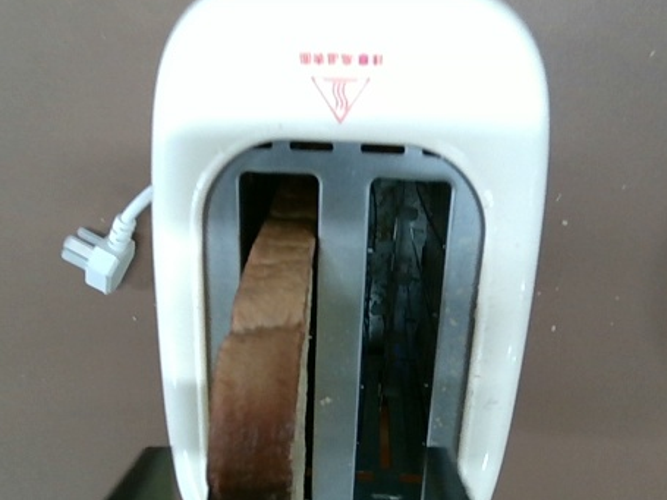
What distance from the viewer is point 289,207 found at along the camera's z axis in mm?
199

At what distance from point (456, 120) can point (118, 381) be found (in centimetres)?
31.7

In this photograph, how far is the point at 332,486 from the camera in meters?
0.215

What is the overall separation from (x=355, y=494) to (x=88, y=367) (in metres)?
0.245

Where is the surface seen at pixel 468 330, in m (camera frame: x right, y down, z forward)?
(0.045, 0.027, 0.188)

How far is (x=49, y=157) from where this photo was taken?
346 millimetres

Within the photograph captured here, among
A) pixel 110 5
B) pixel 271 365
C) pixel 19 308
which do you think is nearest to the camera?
pixel 271 365

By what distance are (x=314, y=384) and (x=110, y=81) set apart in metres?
0.228

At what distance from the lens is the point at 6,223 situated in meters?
0.360

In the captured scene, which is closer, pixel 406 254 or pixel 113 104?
pixel 406 254

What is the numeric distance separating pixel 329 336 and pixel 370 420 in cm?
4.1

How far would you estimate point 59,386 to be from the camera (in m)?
0.395

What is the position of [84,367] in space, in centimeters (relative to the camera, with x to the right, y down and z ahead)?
(-17.1, 8.1, 38.8)

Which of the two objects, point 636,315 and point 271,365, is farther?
point 636,315

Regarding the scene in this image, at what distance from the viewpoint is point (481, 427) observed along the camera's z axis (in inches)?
7.79

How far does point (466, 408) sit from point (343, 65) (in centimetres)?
12.0

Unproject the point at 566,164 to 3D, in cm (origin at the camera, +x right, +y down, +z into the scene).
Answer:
(13.5, -4.9, 32.7)

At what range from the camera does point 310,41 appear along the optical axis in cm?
16.2

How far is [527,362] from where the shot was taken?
36.6cm

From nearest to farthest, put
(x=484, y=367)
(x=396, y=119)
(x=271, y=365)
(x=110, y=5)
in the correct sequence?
(x=271, y=365) < (x=396, y=119) < (x=484, y=367) < (x=110, y=5)

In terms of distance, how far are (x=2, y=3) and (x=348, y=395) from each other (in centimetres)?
29.7

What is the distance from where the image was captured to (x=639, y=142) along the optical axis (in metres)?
0.321
